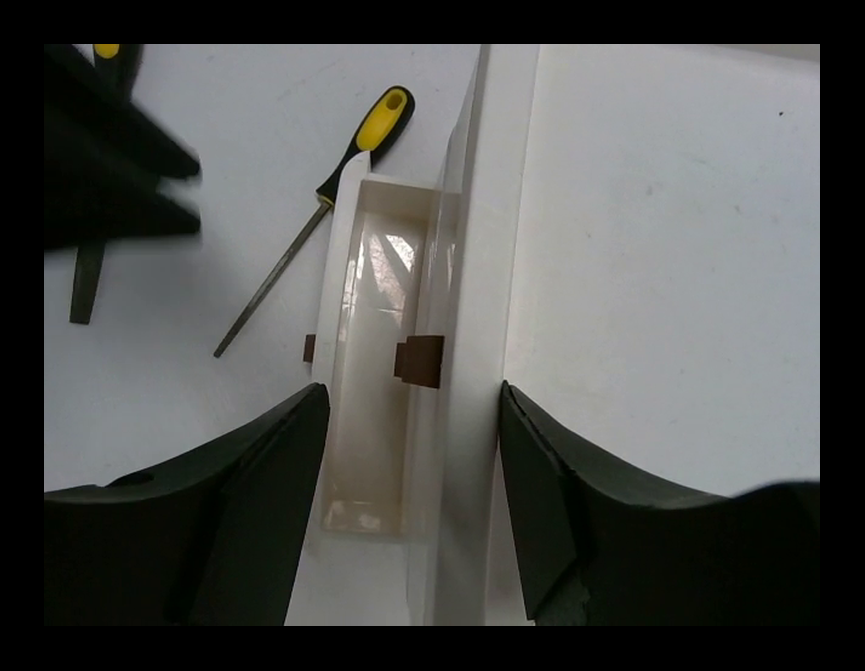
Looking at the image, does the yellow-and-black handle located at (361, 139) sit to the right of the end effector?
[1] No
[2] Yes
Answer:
[1] No
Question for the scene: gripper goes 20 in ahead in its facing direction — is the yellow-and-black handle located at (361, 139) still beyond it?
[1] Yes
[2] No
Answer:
[2] No
